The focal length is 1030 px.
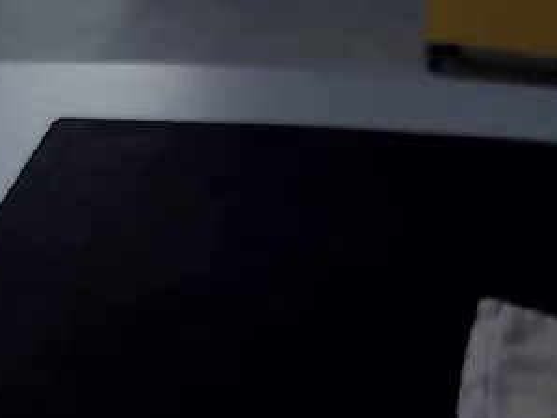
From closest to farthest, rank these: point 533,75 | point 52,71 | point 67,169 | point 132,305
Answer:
point 132,305, point 67,169, point 52,71, point 533,75

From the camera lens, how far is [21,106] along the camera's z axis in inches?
37.36

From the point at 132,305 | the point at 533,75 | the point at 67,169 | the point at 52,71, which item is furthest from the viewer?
the point at 533,75

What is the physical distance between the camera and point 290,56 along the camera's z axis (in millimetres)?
3988

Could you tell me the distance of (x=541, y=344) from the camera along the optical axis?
0.56 meters

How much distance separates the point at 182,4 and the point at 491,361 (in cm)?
448.7

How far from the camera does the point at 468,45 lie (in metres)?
3.80

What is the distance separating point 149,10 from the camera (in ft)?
15.49

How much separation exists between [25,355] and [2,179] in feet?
0.89

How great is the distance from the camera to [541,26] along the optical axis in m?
3.72

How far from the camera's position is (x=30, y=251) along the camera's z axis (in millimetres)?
643

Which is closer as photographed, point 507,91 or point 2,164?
point 2,164

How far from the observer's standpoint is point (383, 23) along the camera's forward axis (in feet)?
15.21

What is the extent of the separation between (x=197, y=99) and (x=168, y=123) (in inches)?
3.53

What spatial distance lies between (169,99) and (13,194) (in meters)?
0.27

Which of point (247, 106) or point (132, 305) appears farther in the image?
point (247, 106)

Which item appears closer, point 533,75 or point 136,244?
point 136,244

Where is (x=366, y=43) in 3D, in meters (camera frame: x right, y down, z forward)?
(0.366, -0.697, 4.251)

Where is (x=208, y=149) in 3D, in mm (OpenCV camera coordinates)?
(-57, -49, 840)

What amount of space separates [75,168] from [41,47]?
3444 millimetres

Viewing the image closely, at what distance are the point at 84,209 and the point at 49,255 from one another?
0.08m

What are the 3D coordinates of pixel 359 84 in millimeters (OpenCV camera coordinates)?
(83, -129, 1052)

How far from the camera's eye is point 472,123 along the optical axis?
3.134 feet
